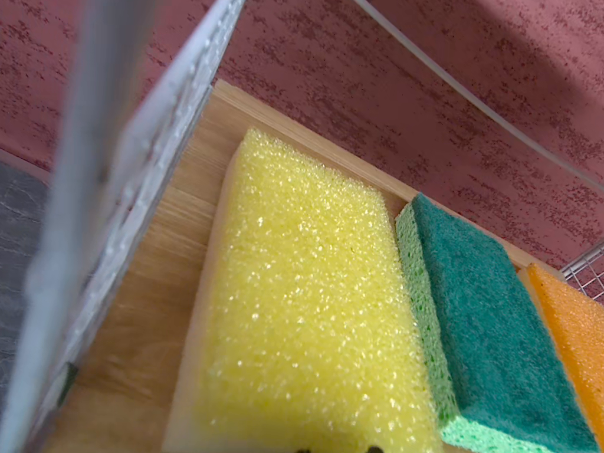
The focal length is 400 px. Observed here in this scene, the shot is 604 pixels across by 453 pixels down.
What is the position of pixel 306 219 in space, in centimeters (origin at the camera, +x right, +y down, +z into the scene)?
(0.2, -0.2, 14.6)

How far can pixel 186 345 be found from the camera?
0.364 feet

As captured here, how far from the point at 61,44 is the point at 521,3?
0.389 m

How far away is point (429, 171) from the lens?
40.5cm

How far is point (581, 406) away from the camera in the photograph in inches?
6.61

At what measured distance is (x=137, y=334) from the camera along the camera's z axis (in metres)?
0.111

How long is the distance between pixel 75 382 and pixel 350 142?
1.100ft

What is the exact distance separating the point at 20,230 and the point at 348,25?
337mm

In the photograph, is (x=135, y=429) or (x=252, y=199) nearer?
(x=135, y=429)

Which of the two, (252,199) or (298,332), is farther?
(252,199)

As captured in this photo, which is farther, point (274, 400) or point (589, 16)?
point (589, 16)

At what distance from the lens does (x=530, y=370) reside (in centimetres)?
15.5

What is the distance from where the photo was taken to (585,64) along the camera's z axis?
12.79 inches

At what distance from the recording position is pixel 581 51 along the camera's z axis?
319 millimetres

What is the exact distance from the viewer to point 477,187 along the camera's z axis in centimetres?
40.9

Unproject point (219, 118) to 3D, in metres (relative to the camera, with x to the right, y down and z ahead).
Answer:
(-0.039, -0.048, 0.199)

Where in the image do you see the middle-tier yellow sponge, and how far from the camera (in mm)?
(302, 309), 118 mm

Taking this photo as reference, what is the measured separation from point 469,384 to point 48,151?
0.469 meters
